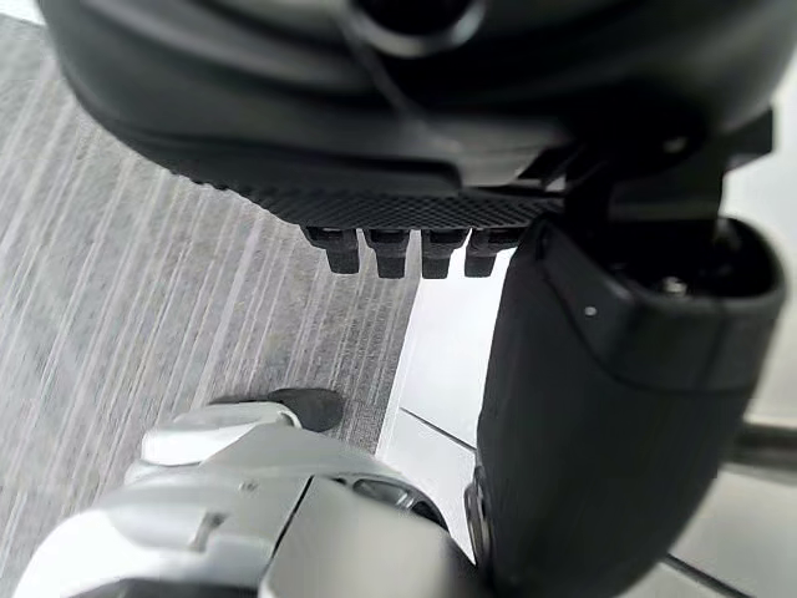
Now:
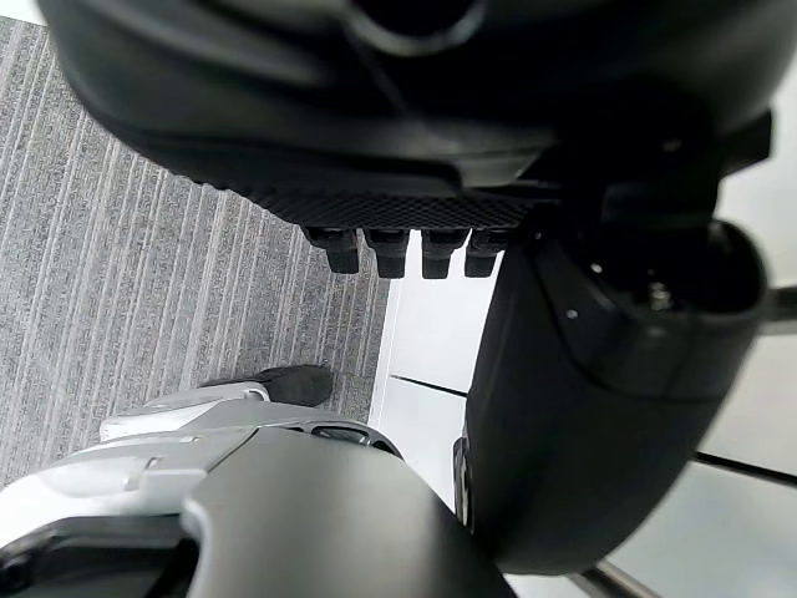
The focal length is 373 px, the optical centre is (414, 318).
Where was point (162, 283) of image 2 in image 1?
[191, 295]
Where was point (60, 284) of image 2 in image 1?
[96, 290]
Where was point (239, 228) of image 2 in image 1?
[271, 249]
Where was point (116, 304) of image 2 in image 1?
[146, 312]
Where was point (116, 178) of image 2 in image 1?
[162, 195]
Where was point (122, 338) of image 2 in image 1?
[147, 346]
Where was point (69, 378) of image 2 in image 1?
[91, 380]
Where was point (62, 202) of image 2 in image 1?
[110, 211]
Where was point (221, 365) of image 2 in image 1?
[236, 381]
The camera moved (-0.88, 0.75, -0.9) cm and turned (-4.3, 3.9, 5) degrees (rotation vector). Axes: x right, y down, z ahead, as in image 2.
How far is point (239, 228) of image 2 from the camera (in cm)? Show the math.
Match in image 1: (271, 249)
Lens distortion: small
Corrected for the turn = (271, 249) rotated by (4.3, -3.9, -5) degrees = (231, 232)
Shift in x = 231 - 239 = -8 px, too small to triangulate
Depth by eye ≈ 57.6 cm
